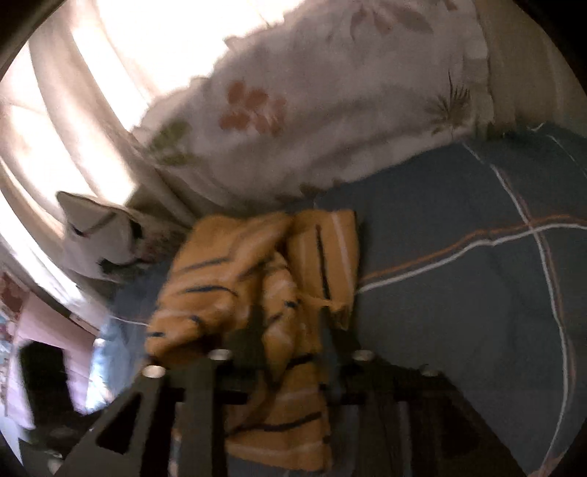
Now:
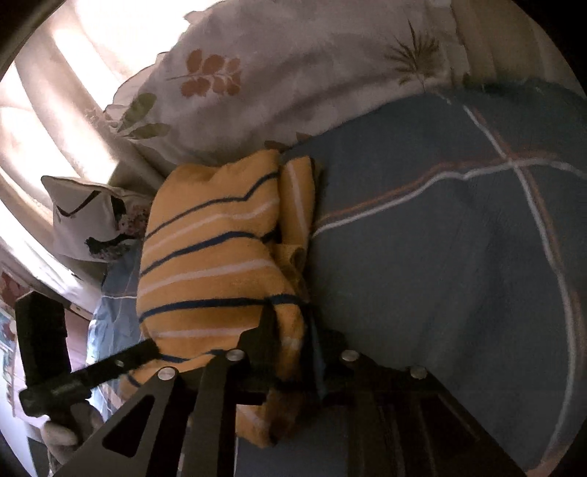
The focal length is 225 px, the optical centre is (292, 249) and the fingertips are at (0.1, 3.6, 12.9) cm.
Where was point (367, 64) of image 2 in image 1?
[408, 116]
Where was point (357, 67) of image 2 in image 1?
[399, 119]
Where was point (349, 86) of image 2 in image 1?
[388, 137]
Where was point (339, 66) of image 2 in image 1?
[382, 117]
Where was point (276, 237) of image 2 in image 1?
[326, 292]
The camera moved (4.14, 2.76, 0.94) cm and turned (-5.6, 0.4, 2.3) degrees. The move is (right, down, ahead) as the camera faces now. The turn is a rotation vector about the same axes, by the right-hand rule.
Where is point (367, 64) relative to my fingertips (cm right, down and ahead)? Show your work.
In image 1: (408, 116)
Lens distortion: too large to triangulate
Estimated depth ≈ 17.3 cm
Right of the camera ≈ 8.3 cm
Down from the camera ≈ -20.4 cm
From the fingertips = (right, down, depth) − fingertips = (8.3, -20.4, 17.3) − (0.1, 3.6, 12.9) = (8.2, -24.0, 4.4) cm
If I closed now, would that point be between the fingertips? no
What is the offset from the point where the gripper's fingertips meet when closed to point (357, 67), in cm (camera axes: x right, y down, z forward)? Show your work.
In image 1: (399, 119)
Lens distortion: too large to triangulate
Estimated depth ≈ 17.8 cm
Right of the camera ≈ 7.2 cm
Down from the camera ≈ -20.0 cm
From the fingertips = (right, down, depth) − fingertips = (7.2, -20.0, 17.8) − (0.1, 3.6, 12.9) = (7.1, -23.6, 4.9) cm
If I closed now, would that point be between the fingertips? no
